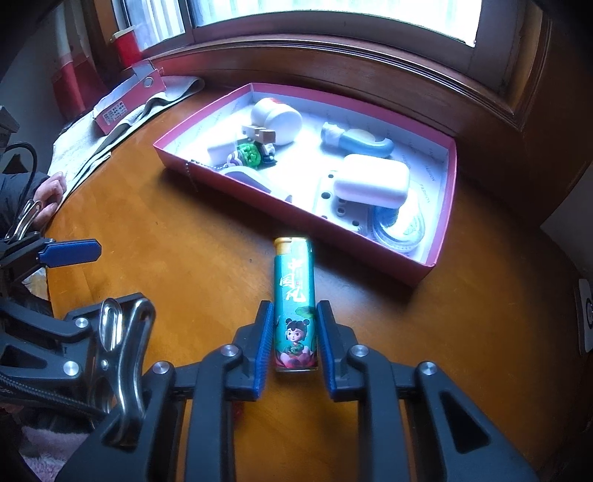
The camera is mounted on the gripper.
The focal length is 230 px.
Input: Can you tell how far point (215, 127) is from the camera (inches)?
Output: 10 inches
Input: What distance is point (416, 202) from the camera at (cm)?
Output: 16 centimetres
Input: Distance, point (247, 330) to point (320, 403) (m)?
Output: 0.07 metres
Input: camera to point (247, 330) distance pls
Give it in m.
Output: 0.09 metres
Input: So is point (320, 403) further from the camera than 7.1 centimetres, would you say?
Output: yes
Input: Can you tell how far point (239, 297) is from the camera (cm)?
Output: 14 centimetres
